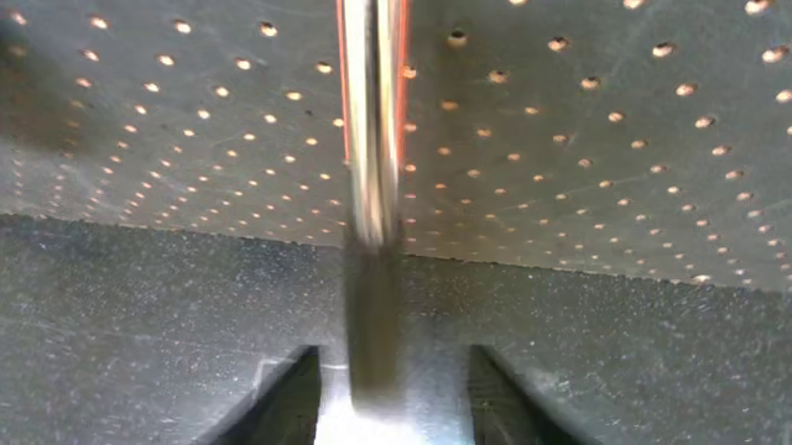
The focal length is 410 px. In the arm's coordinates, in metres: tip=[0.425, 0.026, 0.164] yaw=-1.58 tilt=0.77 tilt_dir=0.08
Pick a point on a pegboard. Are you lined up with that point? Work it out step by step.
Pegboard: at (598, 129)
Going straight down, the gripper lands at: (414, 343)
Offset right in the image ~ 0.062 m
Offset up in the image ~ 0.070 m
Image right, in the arm's axes = (cos(yaw), sin(yaw)) = (cos(-1.58), sin(-1.58)) = (-0.009, -1.000)
Image up, in the arm's axes = (-sin(yaw), cos(yaw)) = (1.000, -0.009)
Move = offset right * image right + offset up * image up = 0.062 * (-0.009, -1.000) + 0.070 * (1.000, -0.009) = (0.069, -0.063) m
Goal = tip + move = (0.425, 0.026) + (0.069, -0.063) = (0.494, -0.037) m
Length of the move = sqrt(0.069**2 + (-0.063)**2) = 0.093 m
Lined up (within 0.02 m)? 0.093 >= 0.02, so no
